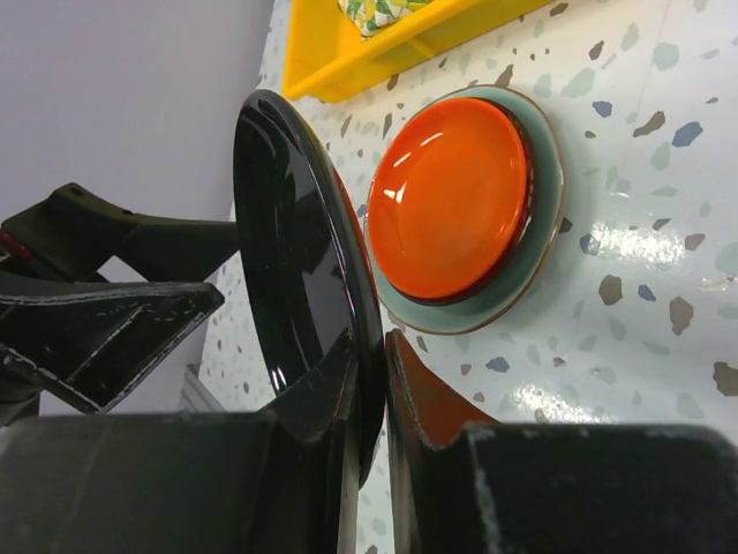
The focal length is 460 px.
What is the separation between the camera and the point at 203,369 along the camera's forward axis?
75.2 cm

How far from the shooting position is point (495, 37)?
37.0 cm

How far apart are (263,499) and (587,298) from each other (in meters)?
0.297

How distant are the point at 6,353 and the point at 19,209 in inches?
20.54

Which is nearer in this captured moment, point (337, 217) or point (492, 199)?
point (337, 217)

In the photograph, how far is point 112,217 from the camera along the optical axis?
0.903 ft

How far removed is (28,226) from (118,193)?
46.2 cm

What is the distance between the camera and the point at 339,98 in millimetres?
518

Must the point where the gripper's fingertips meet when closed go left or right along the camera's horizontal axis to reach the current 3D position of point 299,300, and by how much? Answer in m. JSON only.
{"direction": "left", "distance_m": 0.036}

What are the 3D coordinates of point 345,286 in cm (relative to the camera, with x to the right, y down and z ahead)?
(-0.8, 0.1, 11.2)

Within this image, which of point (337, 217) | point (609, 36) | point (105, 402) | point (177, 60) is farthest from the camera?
point (177, 60)

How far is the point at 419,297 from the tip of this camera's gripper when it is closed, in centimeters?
19.5

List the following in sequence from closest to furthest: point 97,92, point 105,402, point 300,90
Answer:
point 105,402, point 300,90, point 97,92

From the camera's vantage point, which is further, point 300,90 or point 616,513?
point 300,90

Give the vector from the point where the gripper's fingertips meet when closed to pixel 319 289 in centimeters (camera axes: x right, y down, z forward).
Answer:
(-2.2, -1.6, 3.7)

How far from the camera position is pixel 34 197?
23.67 inches

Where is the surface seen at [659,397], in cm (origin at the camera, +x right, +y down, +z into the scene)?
(16.0, 6.5, 25.6)

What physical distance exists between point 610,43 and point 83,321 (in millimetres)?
352

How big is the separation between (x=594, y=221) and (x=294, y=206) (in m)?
0.205

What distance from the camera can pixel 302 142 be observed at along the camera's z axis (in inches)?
4.73

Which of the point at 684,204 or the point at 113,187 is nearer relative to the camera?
the point at 684,204

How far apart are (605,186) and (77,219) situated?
0.331 meters

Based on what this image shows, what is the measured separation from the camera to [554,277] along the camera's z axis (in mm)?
311

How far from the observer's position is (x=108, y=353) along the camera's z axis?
21.7cm

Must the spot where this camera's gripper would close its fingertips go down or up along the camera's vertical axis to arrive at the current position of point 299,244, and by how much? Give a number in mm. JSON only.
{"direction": "up", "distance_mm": 35}

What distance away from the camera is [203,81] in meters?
0.697

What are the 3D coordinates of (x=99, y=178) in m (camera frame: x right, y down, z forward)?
(-0.399, -0.151, 0.643)
